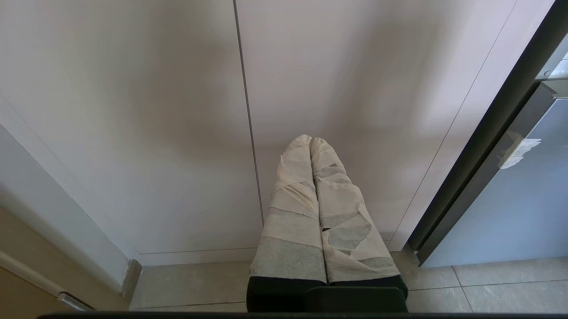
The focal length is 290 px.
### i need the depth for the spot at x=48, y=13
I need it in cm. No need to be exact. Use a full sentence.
From where the picture was taken, the spot at x=48, y=13 is about 43 cm away.

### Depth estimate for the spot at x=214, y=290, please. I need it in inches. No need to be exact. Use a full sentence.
The spot at x=214, y=290 has a depth from the camera of 41 in.

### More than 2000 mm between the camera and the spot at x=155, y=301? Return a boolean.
false

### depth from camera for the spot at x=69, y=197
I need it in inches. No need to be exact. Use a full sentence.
The distance between the lens and the spot at x=69, y=197 is 29 in.

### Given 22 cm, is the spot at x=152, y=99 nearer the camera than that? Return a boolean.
false

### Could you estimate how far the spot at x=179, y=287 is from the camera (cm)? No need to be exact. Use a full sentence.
In camera coordinates, the spot at x=179, y=287 has a depth of 105 cm.

